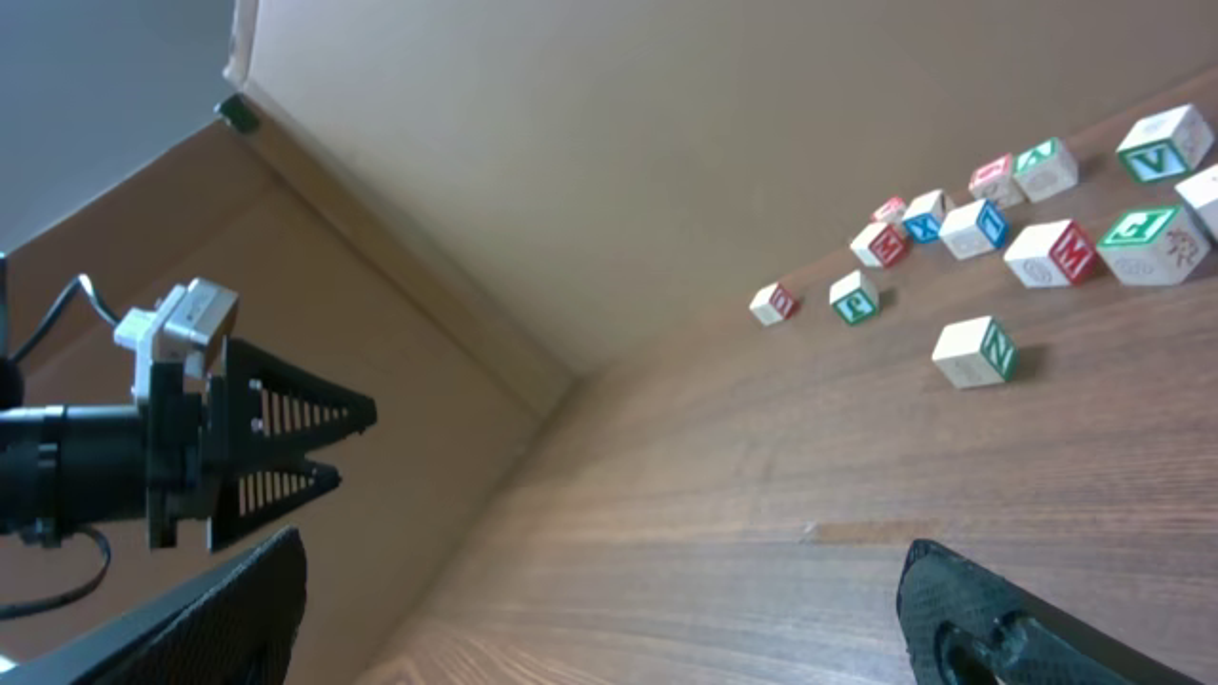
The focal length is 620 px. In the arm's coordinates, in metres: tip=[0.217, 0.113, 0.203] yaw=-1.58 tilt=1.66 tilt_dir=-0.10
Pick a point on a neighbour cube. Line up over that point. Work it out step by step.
Neighbour cube: at (1152, 246)
Spot straight below the gripper: below the picture
Error right in the picture ≈ 0.213 m
Error up in the picture ≈ 0.237 m
Picture right, in the arm's axes = (cos(yaw), sin(yaw)) = (cos(-1.58), sin(-1.58)) = (-0.009, -1.000)
Picture up, in the arm's axes = (-sin(yaw), cos(yaw)) = (1.000, -0.009)
Move = error right · picture right + error up · picture up = 0.213 · (-0.009, -1.000) + 0.237 · (1.000, -0.009) = (0.235, -0.215) m
New position = tip + move = (0.217, 0.113) + (0.235, -0.215) = (0.452, -0.102) m
Distance to move = √(0.235² + (-0.215)²) = 0.319 m
Lined up already (within 0.02 m)? 0.319 ≥ 0.02, so no
